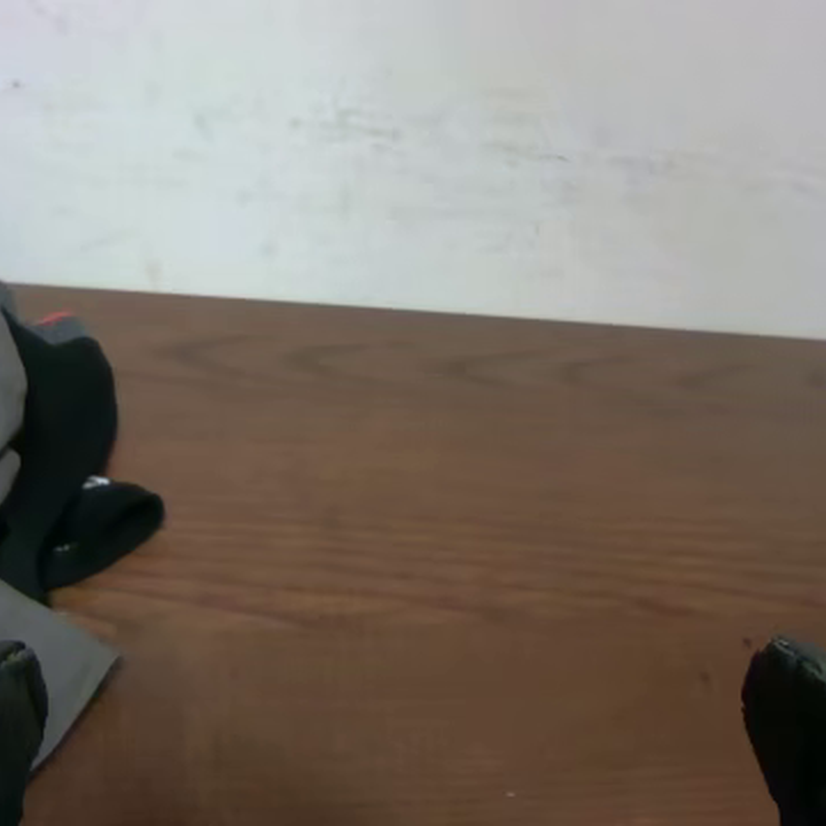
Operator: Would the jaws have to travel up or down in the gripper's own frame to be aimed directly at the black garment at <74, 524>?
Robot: down
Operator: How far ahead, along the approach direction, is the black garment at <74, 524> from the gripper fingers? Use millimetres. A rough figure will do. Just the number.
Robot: 206
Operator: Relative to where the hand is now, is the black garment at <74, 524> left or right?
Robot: left
